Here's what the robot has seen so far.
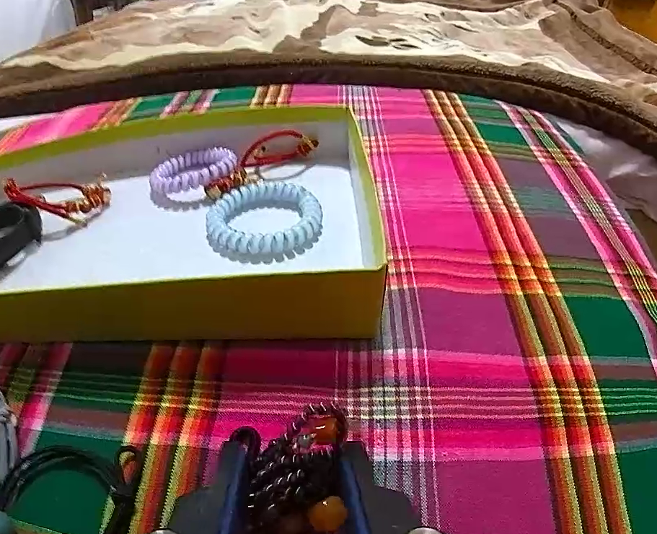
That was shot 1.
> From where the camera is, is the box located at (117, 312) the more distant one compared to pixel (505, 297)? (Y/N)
N
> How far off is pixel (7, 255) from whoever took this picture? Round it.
Depth: 0.19 meters.
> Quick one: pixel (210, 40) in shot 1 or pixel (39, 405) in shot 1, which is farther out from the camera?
Pixel (210, 40) in shot 1 is more distant.
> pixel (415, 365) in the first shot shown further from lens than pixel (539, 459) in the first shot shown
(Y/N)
Y
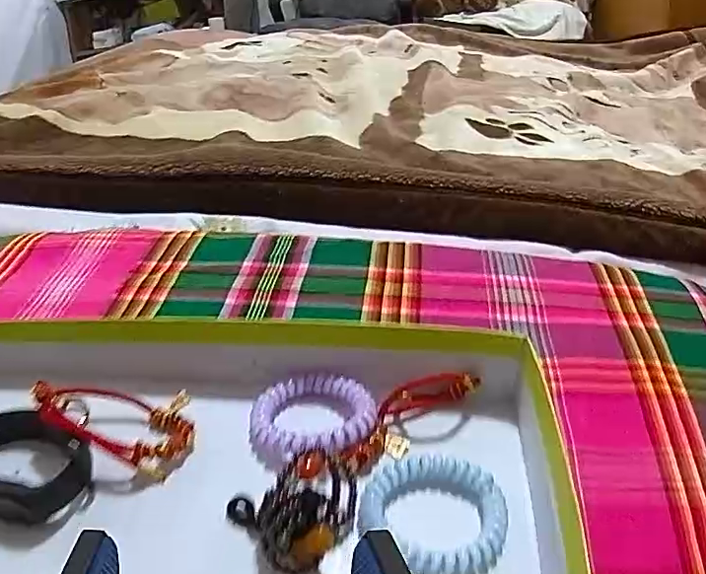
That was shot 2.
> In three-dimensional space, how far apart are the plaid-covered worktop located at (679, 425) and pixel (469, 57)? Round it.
About 1.37 meters, straight-line.
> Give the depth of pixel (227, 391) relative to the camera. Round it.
It's 0.26 meters away.
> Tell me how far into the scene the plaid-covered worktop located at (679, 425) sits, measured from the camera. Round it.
Maybe 0.25 meters.
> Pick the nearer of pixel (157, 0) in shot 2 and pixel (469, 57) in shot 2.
It's pixel (469, 57) in shot 2.
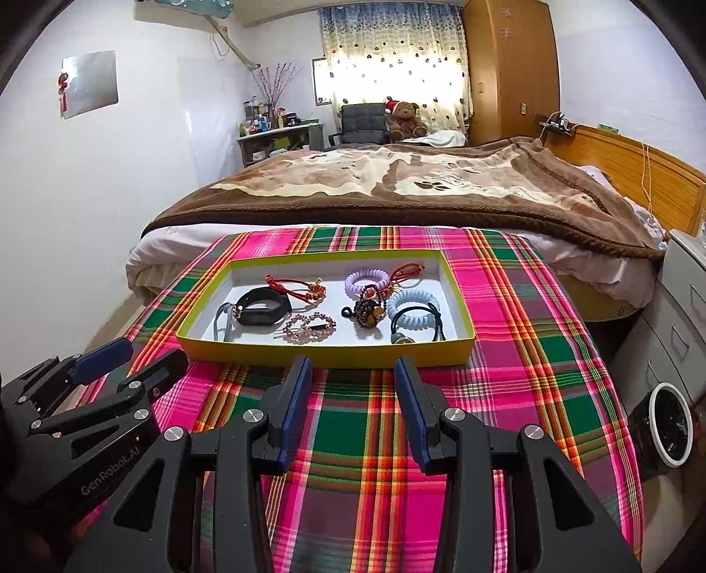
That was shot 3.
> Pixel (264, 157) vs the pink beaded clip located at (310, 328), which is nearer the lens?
The nearer one is the pink beaded clip located at (310, 328).
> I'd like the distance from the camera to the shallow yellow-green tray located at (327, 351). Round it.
Around 0.21 meters.
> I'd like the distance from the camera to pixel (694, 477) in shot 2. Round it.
0.23 meters, roughly.
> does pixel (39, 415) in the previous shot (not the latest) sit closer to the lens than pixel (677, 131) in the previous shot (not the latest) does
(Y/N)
Y
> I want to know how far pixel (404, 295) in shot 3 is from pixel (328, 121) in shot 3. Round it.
About 2.68 meters apart.
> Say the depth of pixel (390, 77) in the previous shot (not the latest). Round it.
It's about 1.15 meters away.
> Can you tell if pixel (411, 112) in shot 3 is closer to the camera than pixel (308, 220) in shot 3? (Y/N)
N
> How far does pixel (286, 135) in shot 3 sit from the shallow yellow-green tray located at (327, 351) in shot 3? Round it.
It comes to 2.66 meters.
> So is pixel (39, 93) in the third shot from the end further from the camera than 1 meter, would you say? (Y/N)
N
